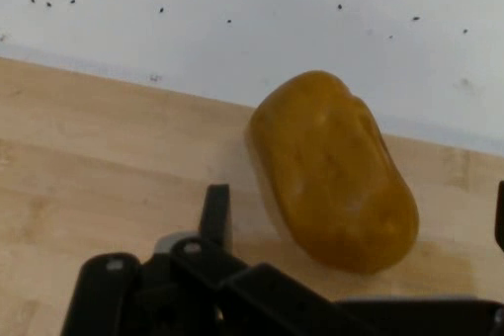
Q1. is the lumpy yellow-brown potato thinner than 9 cm across
Return a boolean.
A1. true

Q2. What depth does the camera see the lumpy yellow-brown potato at (centimeters)? Digits only.
A2. 24.7

Q3. From the image, estimate how long the lumpy yellow-brown potato really is. Answer in centimeters. Digits only.
A3. 9.1

